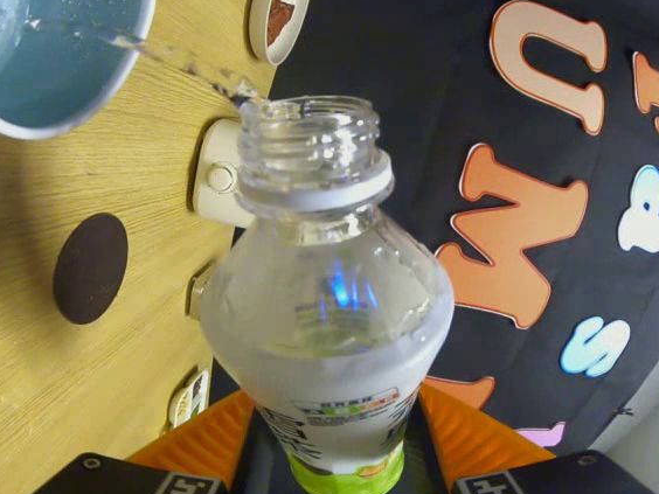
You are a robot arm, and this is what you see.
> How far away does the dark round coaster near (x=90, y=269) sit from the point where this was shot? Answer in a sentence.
Relative to the camera, the dark round coaster near (x=90, y=269) sits at a depth of 29.8 cm.
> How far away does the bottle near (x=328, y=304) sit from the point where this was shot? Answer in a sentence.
Relative to the camera, the bottle near (x=328, y=304) sits at a depth of 7.9 cm.
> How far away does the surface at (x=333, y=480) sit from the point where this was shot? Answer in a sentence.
Relative to the camera, the surface at (x=333, y=480) sits at a depth of 13.4 cm.
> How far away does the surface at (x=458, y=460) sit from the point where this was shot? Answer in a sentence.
Relative to the camera, the surface at (x=458, y=460) sits at a depth of 8.8 cm.
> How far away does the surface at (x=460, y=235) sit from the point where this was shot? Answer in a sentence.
Relative to the camera, the surface at (x=460, y=235) sits at a depth of 68.8 cm.
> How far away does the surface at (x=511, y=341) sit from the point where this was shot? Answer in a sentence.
Relative to the camera, the surface at (x=511, y=341) sits at a depth of 75.1 cm.
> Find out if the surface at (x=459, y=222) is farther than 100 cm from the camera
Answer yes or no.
no
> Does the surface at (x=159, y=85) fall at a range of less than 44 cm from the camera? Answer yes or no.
yes
